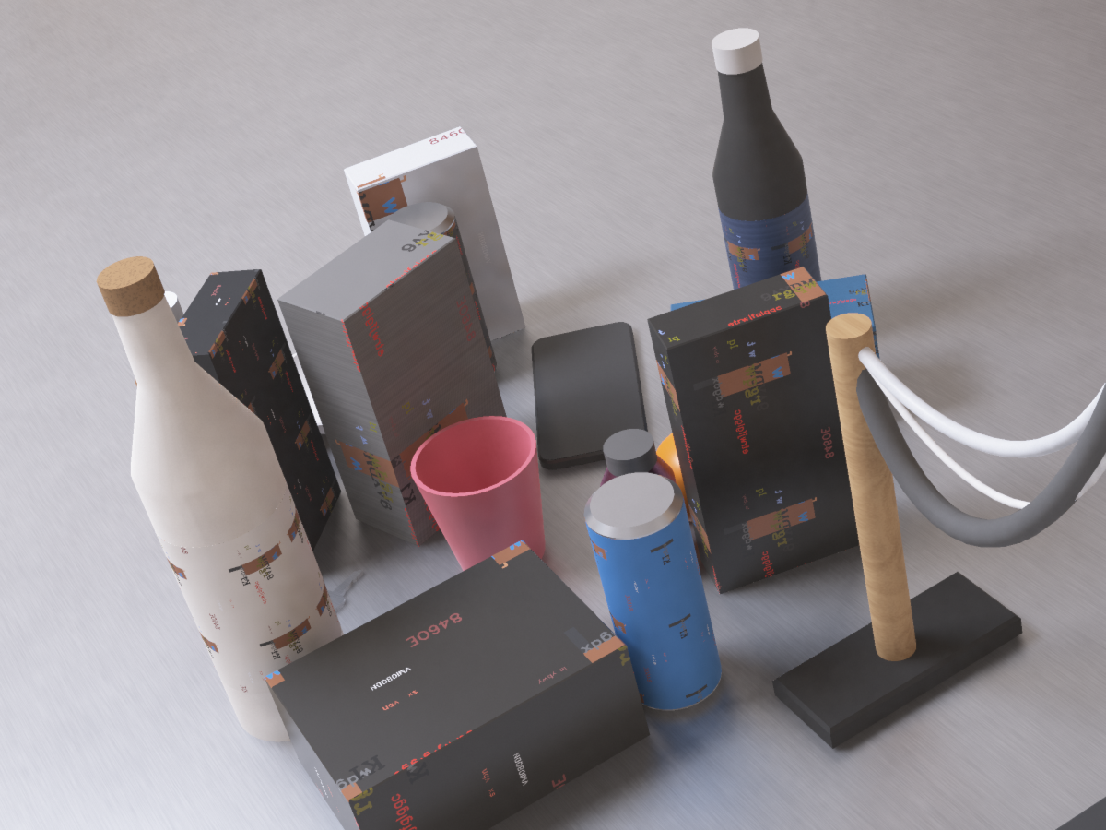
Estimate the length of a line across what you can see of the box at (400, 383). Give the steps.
Real size: about 11.6 cm
Edges: (318, 413), (488, 352)
Size in the image = sqrt((488 - 318)^2 + (413 - 352)^2) = 181 px
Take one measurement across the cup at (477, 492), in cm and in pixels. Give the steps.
Real size: about 7.0 cm
Edges: (425, 500), (539, 483)
Size in the image = sqrt((539 - 425)^2 + (500 - 483)^2) = 115 px
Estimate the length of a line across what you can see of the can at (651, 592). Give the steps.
Real size: about 5.1 cm
Edges: (607, 603), (700, 580)
Size in the image = sqrt((700 - 607)^2 + (603 - 580)^2) = 96 px
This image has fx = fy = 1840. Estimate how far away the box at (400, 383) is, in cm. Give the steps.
Distance = focal length * real size / size in the image = 1840 * 11.6 / 181 = 117.9 cm
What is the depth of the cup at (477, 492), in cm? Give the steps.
Distance = focal length * real size / size in the image = 1840 * 7.0 / 115 = 112.0 cm
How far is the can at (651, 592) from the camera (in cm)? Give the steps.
Distance = focal length * real size / size in the image = 1840 * 5.1 / 96 = 97.8 cm
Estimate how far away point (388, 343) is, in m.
1.124
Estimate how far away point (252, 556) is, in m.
0.997
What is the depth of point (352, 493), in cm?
121.3
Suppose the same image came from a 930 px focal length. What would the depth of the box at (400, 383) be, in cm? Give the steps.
Distance = focal length * real size / size in the image = 930 * 11.6 / 181 = 59.6 cm
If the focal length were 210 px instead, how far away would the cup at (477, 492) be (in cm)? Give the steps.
Distance = focal length * real size / size in the image = 210 * 7.0 / 115 = 12.8 cm
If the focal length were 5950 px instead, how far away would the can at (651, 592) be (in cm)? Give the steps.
Distance = focal length * real size / size in the image = 5950 * 5.1 / 96 = 316.1 cm
